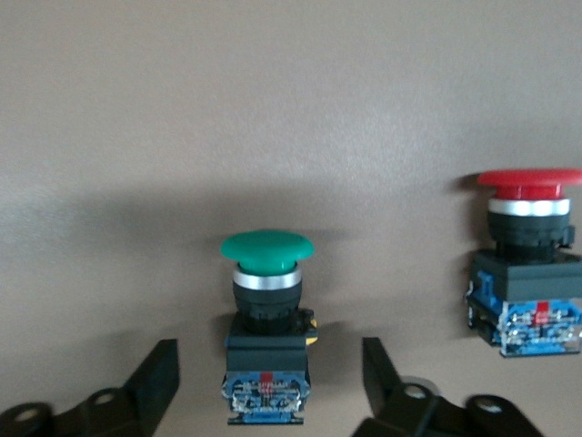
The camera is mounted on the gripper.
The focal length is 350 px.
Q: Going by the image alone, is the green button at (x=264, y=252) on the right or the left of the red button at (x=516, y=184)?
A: left
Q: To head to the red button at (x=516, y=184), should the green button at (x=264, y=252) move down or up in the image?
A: up
